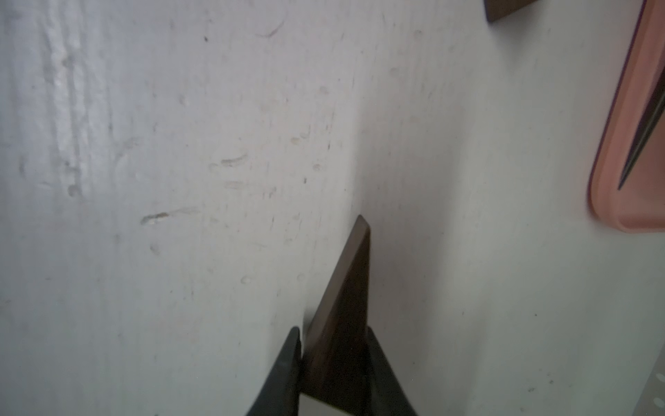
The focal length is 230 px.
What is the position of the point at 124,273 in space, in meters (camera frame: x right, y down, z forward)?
(-0.072, 0.022, 0.081)

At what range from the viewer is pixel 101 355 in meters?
0.084

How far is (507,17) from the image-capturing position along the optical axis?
106 mm

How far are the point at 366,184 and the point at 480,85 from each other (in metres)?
0.070

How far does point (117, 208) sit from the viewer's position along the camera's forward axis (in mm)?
76

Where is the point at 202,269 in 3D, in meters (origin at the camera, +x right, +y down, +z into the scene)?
(-0.049, 0.023, 0.089)

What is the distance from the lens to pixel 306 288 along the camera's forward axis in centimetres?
10.4

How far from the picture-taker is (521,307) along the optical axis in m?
0.159

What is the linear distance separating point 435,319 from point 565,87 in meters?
0.139

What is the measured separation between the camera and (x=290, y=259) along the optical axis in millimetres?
99

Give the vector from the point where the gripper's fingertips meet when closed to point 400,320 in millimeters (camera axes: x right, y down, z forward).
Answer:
(37, 8, 32)

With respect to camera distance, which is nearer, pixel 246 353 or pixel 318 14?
pixel 318 14

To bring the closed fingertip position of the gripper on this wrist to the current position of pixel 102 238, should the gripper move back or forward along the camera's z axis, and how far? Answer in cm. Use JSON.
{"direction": "back", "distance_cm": 1.8}

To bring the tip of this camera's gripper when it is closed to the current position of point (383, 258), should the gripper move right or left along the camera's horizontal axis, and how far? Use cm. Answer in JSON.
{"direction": "right", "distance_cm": 2.5}

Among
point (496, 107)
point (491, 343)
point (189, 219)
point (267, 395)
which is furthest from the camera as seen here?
point (491, 343)

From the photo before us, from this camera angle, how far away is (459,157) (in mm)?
115

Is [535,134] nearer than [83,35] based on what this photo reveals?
No

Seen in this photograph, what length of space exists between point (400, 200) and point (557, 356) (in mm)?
210

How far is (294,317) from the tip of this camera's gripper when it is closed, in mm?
20

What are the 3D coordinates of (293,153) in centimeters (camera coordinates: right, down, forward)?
(-1.4, -1.9, 9.0)

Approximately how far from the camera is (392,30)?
0.299 ft

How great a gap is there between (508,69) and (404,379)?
0.165m

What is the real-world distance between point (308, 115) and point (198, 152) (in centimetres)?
4.1

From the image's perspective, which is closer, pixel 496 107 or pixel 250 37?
pixel 250 37

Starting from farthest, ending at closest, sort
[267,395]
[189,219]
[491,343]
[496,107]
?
1. [491,343]
2. [496,107]
3. [189,219]
4. [267,395]

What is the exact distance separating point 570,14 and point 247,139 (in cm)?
16.8

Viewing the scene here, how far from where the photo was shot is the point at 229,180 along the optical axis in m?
0.085
